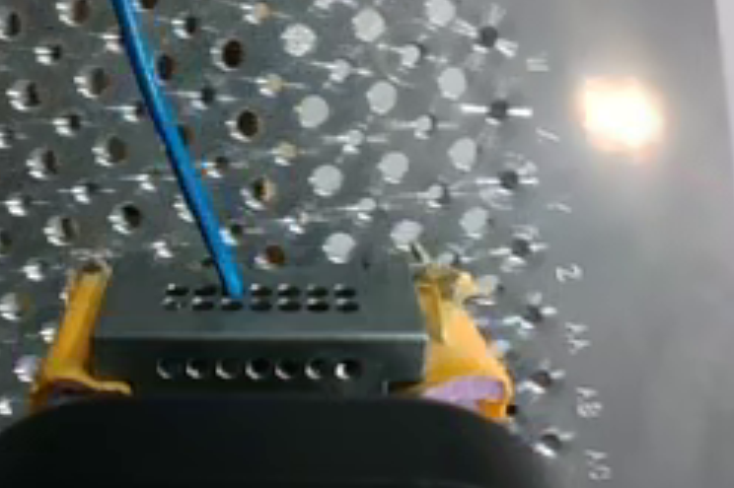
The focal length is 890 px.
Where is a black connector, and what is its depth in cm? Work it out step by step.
Position in the image: (256, 347)
Opposite edges: (96, 323), (424, 327)
Apparent size = √((424 - 96)² + (327 - 323)²) = 328 px
True size ≈ 4.1 cm
Depth = focal length · true size / apparent size = 890 · 4.1 / 328 = 11.1 cm
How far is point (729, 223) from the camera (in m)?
0.265
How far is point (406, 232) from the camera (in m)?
0.274
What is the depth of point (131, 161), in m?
0.271
